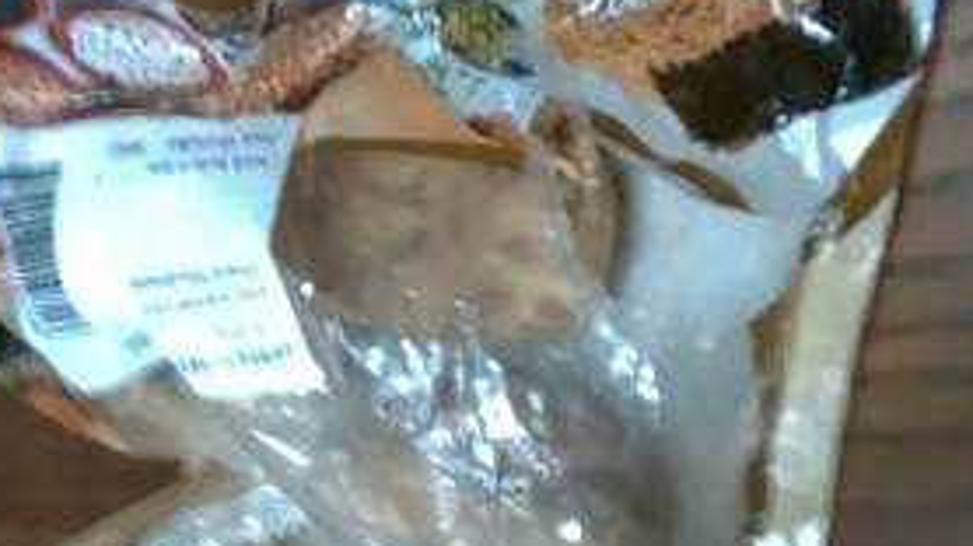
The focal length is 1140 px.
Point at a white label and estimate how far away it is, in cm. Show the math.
Pixel: (134, 197)
Edge pixels: (137, 121), (151, 362)
Apparent size = sqrt((151 - 137)^2 + (362 - 121)^2) = 241 px
Physical size ≈ 3.1 cm
Distance from the camera = focal length * physical size / apparent size = 1140 * 3.1 / 241 = 14.7 cm
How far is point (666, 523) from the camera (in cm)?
15.6
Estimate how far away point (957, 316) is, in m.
0.143
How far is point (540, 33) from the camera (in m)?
0.143
